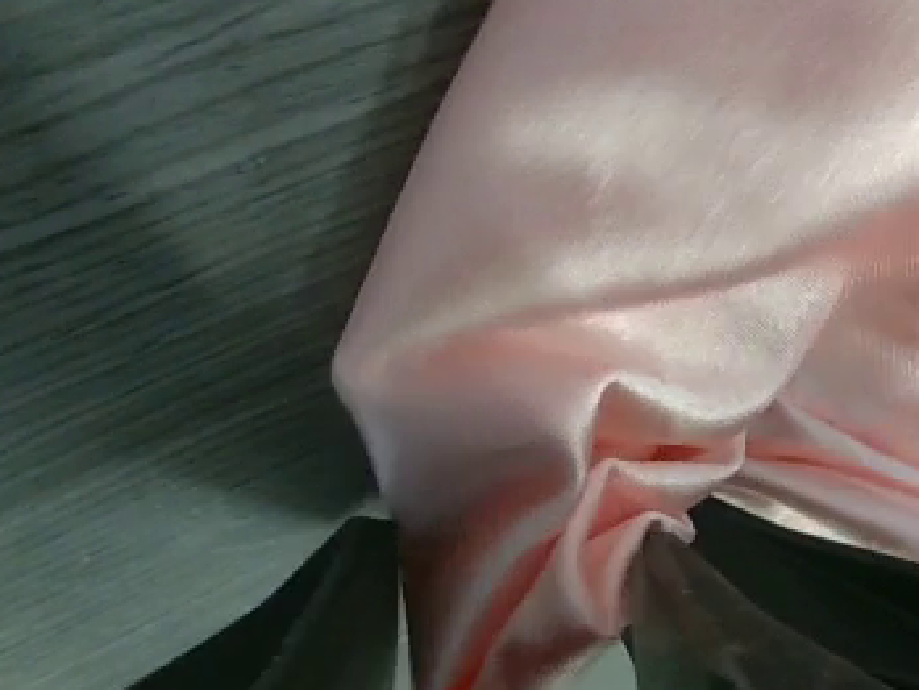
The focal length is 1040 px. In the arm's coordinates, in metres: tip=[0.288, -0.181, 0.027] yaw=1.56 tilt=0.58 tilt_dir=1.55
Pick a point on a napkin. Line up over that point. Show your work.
Napkin: at (746, 167)
Where the gripper would land: (513, 535)
Gap right in the image: about 0.036 m
Gap up in the image: about 0.047 m
Image right, in the arm's axes = (cos(yaw), sin(yaw)) = (cos(1.56), sin(1.56)) = (0.011, 1.000)
Image up, in the arm's axes = (-sin(yaw), cos(yaw)) = (-1.000, 0.011)
Move = gap right * image right + gap up * image up = 0.036 * (0.011, 1.000) + 0.047 * (-1.000, 0.011) = (-0.047, 0.037) m
New position = tip + move = (0.288, -0.181) + (-0.047, 0.037) = (0.241, -0.144) m
Length of the move = sqrt((-0.047)^2 + 0.037^2) = 0.060 m
Lined up already (within 0.02 m)? 0.060 >= 0.02, so no
